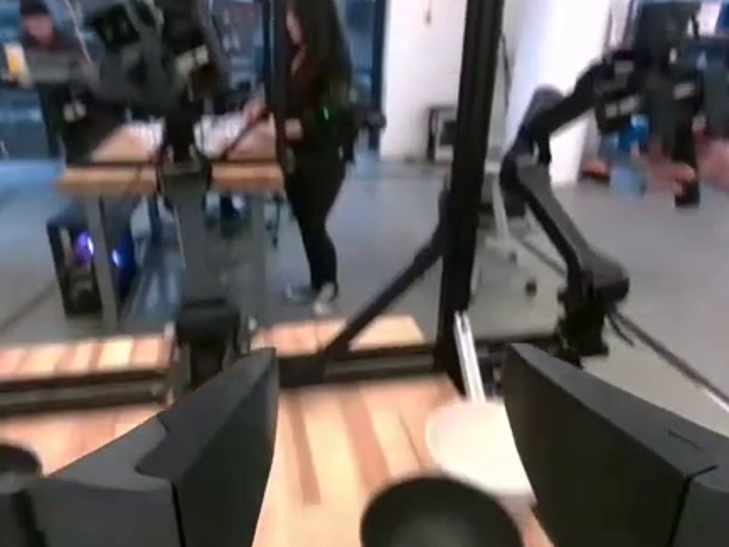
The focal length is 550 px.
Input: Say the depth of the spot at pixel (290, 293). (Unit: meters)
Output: Roughly 2.642 meters.
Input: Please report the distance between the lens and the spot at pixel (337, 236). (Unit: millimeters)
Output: 3326 millimeters or so.
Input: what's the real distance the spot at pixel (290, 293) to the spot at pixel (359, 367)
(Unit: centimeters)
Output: I'd say 184.3 centimeters.
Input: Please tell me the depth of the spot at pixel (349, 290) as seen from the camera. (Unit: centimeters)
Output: Around 268.4 centimeters.
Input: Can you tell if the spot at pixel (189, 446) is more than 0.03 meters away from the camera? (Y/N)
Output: Y
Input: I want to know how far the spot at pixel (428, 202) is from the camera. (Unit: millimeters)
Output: Approximately 3959 millimeters.
